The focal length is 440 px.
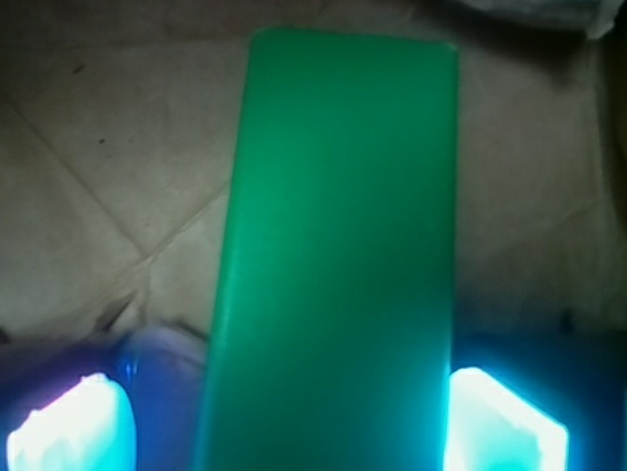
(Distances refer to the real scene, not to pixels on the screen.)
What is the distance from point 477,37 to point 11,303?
8.9cm

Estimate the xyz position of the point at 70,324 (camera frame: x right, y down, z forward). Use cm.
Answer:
(-3.7, 1.4, 6.4)

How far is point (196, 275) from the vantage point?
6.7cm

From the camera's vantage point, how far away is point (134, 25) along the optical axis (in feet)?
0.239

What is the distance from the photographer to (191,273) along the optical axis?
0.067m

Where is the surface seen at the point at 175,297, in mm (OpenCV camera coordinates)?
(-21, 10, 66)

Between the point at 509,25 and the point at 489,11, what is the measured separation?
0.013 m

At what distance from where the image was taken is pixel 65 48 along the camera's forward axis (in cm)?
7.2

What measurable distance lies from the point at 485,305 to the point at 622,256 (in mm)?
23

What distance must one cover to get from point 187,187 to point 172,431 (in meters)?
0.037

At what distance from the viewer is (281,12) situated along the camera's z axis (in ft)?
0.246

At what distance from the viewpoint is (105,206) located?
68 millimetres

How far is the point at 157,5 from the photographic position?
2.85 inches

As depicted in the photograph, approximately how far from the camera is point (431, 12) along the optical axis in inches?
2.96

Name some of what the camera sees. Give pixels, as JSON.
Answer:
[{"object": "green block", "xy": [329, 275]}]
